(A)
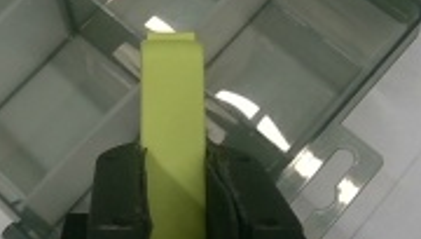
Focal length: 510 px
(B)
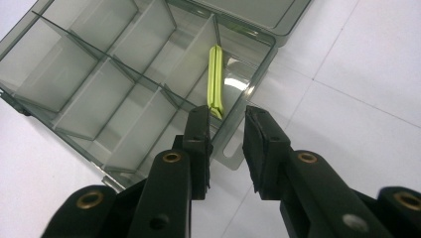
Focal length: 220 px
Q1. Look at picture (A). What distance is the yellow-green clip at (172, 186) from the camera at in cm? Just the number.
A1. 8.8

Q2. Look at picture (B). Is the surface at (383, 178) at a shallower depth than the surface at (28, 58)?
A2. yes

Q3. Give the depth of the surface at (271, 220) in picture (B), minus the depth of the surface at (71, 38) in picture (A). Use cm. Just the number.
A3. -5.3

